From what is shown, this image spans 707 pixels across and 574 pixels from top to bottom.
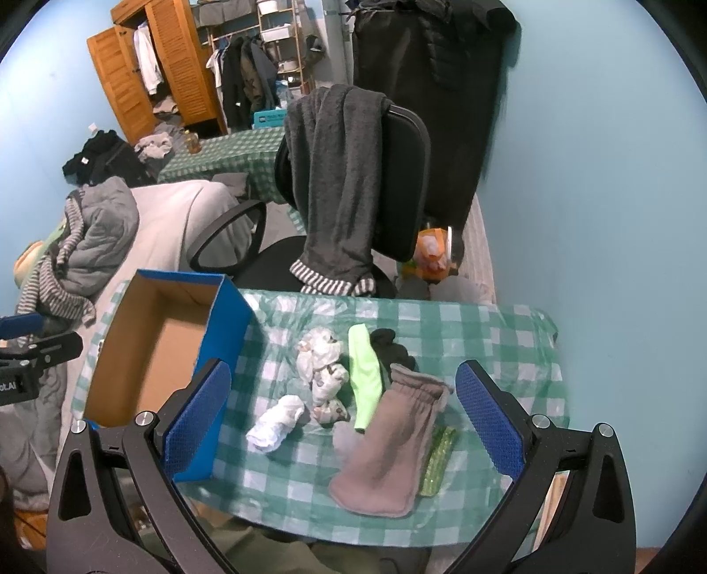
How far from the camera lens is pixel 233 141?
1614mm

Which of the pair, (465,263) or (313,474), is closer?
(313,474)

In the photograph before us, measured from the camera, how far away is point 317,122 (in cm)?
55.4

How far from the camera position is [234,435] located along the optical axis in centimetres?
34.8

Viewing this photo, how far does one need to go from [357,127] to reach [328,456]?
61.2cm

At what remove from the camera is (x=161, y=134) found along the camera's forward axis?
166.6 centimetres

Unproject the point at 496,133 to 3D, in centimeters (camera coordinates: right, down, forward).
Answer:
(51.9, -51.5, 70.7)

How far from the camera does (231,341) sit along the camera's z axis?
395mm

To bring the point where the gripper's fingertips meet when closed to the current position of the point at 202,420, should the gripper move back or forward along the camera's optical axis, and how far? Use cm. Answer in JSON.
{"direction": "back", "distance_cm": 4.9}

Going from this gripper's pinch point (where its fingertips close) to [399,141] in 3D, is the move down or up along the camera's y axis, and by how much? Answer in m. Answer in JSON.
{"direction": "up", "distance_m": 0.334}

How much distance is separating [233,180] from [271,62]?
1061mm

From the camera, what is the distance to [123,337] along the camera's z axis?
0.376 m

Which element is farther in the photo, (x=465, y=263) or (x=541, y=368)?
(x=465, y=263)

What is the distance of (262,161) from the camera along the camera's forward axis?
4.789 feet

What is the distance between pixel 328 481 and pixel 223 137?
2147mm

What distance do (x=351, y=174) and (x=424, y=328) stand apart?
0.385 m

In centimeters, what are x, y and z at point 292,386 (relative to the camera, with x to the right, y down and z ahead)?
(-7.6, 15.1, 38.6)

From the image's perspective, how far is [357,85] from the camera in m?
0.741

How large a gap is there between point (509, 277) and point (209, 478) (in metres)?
0.822

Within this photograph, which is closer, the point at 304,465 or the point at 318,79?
the point at 304,465

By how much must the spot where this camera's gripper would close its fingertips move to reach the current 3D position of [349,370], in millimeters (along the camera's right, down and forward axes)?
(9, 90, 263)

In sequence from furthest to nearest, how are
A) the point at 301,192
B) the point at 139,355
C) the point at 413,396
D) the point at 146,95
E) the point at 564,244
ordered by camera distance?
the point at 146,95, the point at 301,192, the point at 139,355, the point at 564,244, the point at 413,396

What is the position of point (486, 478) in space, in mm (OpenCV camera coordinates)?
(203, 271, 272)

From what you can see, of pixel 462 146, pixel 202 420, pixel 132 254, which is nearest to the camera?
pixel 202 420

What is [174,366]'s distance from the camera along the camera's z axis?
0.415 metres

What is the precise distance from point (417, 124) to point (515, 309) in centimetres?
39.4

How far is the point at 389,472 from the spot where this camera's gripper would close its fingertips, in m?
0.246
